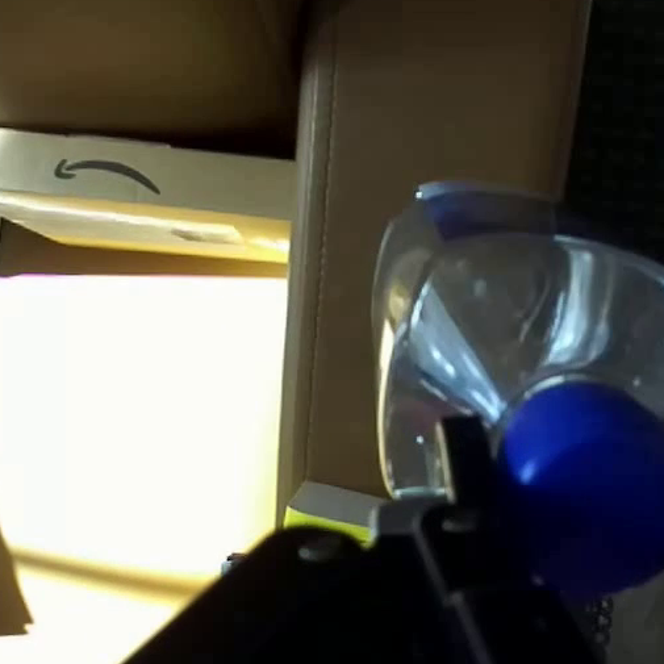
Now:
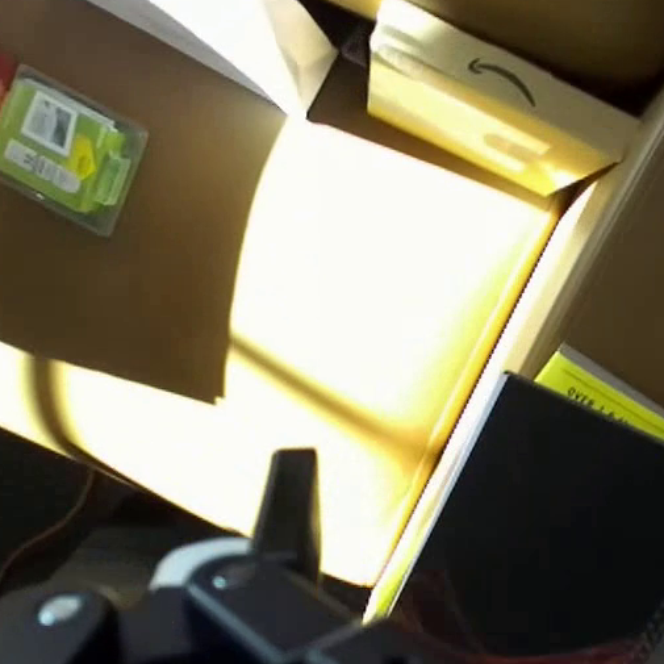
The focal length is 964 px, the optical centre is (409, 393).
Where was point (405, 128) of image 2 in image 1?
[109, 246]
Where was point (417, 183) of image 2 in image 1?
[153, 302]
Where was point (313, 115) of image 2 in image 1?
[0, 266]
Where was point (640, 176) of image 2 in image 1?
[307, 240]
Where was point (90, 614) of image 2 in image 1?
on the gripper
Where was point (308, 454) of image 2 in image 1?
moved
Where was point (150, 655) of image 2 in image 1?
on the gripper
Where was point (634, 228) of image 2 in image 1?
[329, 309]
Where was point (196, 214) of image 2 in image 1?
out of view
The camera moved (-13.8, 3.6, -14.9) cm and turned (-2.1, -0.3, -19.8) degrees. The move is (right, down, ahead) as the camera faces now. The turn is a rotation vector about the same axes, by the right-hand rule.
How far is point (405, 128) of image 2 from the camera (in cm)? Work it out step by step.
Same point in image 1: (109, 246)
Lens distortion: small
With the camera's turn undone = (109, 246) rotated by (2.1, 0.3, 19.8) degrees = (186, 118)
Parallax in x = 186 - 405 = -219 px
Pixels from centre = 186 - 409 = -223 px
Depth = (focal length · move right - pixels from centre · move ahead) / parallax = (964 · (-13.8) - (-223) · (-14.9)) / (-219) = (-13303.2 - 3322.7) / (-219) = -16625.9 / (-219) = 75.9 cm
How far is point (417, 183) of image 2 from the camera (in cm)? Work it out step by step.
Same point in image 1: (153, 302)
Lens distortion: small
With the camera's turn undone = (153, 302) rotated by (2.1, 0.3, 19.8) degrees = (209, 186)
Parallax in x = 209 - 417 = -208 px
Pixels from centre = 209 - 409 = -200 px
Depth = (focal length · move right - pixels from centre · move ahead) / parallax = (964 · (-13.8) - (-200) · (-14.9)) / (-208) = (-13303.2 - 2980) / (-208) = -16283.2 / (-208) = 78.3 cm
